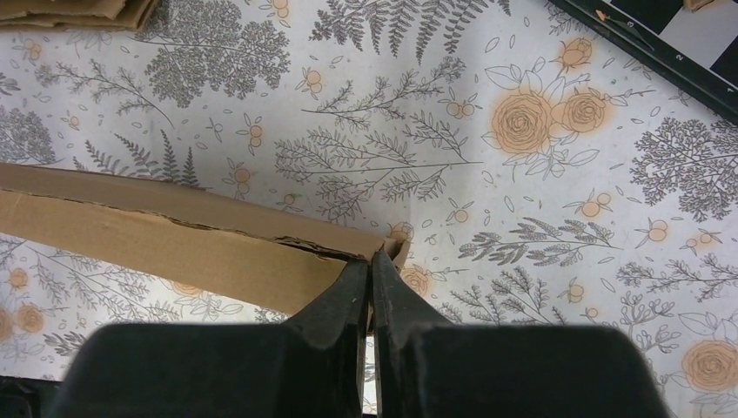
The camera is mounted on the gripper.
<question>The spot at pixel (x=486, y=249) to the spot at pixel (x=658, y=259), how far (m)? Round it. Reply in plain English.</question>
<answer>The 3D distance between the spot at pixel (x=486, y=249) and the spot at pixel (x=658, y=259) comes to 0.12 m.</answer>
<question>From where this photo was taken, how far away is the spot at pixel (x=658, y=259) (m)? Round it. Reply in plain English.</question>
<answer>The distance between the camera and the spot at pixel (x=658, y=259) comes out to 0.26 m.</answer>
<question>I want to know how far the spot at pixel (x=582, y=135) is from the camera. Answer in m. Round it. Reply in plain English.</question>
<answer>The estimated depth of the spot at pixel (x=582, y=135) from the camera is 0.26 m.</answer>
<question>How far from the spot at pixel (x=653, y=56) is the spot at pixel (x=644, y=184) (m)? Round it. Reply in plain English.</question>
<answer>The direct distance between the spot at pixel (x=644, y=184) and the spot at pixel (x=653, y=56) works out to 0.08 m.</answer>
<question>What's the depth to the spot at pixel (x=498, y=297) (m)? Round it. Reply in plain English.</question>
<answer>The depth at the spot at pixel (x=498, y=297) is 0.28 m.</answer>
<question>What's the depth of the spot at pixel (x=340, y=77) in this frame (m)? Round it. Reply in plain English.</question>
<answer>The distance between the camera and the spot at pixel (x=340, y=77) comes out to 0.28 m.</answer>
